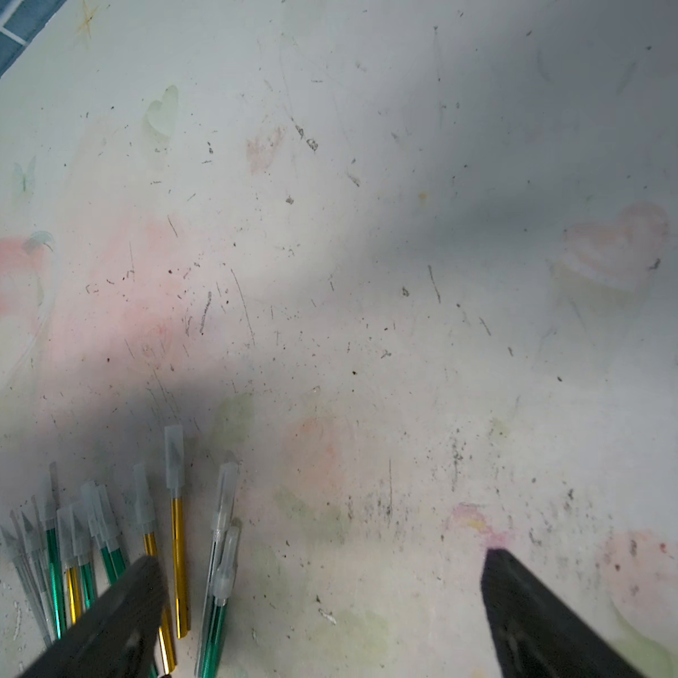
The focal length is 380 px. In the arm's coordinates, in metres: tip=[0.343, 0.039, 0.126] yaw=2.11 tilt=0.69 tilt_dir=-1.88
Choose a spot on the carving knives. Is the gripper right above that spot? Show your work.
Carving knives: pixel (84, 547)
Where the gripper would land: (424, 463)
Error right in the image: about -0.285 m
Error up in the image: about -0.101 m
Image right, in the arm's axes = (cos(yaw), sin(yaw)) = (cos(2.11), sin(2.11)) = (-0.513, 0.858)
Image up, in the arm's axes = (-sin(yaw), cos(yaw)) = (-0.858, -0.513)
Move = error right * image right + error up * image up = -0.285 * (-0.513, 0.858) + (-0.101) * (-0.858, -0.513) = (0.233, -0.193) m
New position = tip + move = (0.343, 0.039) + (0.233, -0.193) = (0.576, -0.154) m
Distance to move = sqrt(0.233^2 + (-0.193)^2) = 0.303 m
Lined up (within 0.02 m)? 0.303 >= 0.02, so no
